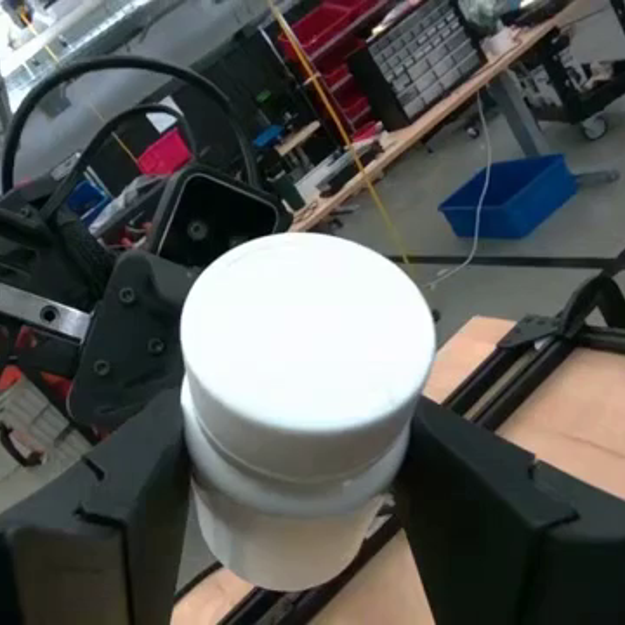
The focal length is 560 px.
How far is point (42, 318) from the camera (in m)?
0.192
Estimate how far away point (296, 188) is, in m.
2.491
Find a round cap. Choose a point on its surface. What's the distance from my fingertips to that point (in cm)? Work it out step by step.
Where the fingertips would meet: at (285, 410), depth ≈ 10.9 cm
Round cap: at (308, 323), depth ≈ 7.8 cm
Ahead = object depth - fingertip depth = 7.8 - 10.9 = -3.1 cm
Right of the fingertips ≈ 0.0 cm
Down from the fingertips ≈ -1.7 cm
Straight-line distance = sqrt(ahead^2 + right^2 + down^2) = sqrt((-3.1)^2 + 0.0^2 + (-1.7)^2) = 3.5 cm
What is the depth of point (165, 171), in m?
2.161
